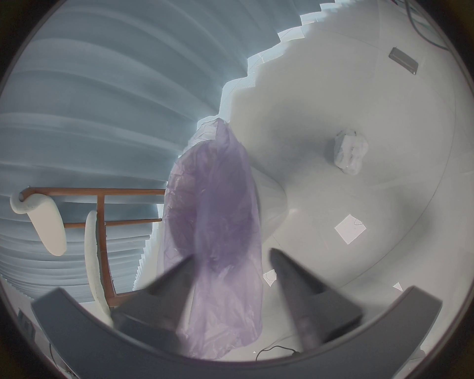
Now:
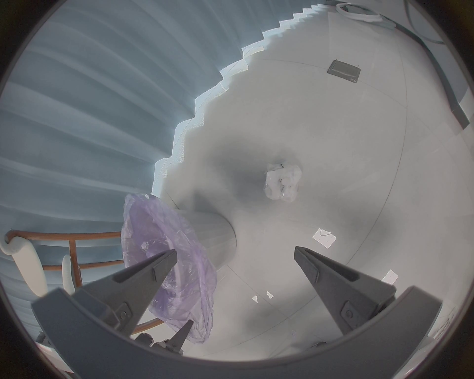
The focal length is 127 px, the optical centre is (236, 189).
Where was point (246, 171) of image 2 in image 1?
[307, 136]
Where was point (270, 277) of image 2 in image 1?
[315, 251]
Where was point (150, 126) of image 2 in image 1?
[199, 80]
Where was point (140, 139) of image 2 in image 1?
[188, 90]
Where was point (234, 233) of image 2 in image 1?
[285, 200]
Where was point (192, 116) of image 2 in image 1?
[244, 75]
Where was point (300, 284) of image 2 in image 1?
[342, 264]
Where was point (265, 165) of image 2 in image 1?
[328, 133]
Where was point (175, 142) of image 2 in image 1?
[222, 102]
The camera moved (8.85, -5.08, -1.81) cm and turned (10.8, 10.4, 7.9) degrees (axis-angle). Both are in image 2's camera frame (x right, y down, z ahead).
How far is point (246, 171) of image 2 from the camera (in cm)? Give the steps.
Same point in image 1: (307, 136)
Lens distortion: too large to triangulate
Depth ≈ 38.7 cm
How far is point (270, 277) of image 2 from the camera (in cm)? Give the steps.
Same point in image 1: (315, 251)
Lens distortion: too large to triangulate
Depth ≈ 30.2 cm
